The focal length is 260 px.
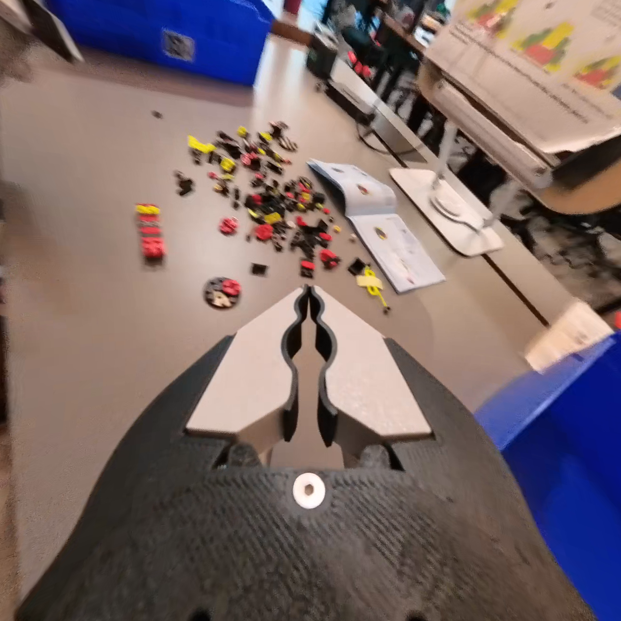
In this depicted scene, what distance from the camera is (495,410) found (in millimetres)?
209

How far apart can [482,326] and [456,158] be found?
284.3cm

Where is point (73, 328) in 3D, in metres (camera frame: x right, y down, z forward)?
(-0.165, 0.012, 0.181)

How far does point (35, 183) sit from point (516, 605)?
0.37m

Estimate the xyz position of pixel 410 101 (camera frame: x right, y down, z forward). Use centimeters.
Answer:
(81.2, -170.2, 212.1)

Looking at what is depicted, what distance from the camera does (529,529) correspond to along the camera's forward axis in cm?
4.8

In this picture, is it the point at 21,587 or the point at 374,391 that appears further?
the point at 21,587

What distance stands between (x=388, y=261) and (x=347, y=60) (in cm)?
357.4

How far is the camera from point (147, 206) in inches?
9.67

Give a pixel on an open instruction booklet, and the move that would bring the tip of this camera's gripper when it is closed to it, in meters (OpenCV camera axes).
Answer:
(379, 222), offset (0.103, -0.117, 0.234)

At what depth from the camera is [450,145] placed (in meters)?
0.46

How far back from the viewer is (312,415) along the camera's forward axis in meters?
0.21

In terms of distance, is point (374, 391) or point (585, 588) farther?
point (585, 588)

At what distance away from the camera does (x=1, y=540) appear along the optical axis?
13.3 centimetres

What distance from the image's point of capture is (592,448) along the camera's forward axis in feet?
0.92

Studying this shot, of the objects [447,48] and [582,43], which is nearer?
[582,43]

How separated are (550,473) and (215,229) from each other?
42.0 cm

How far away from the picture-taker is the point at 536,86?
318mm
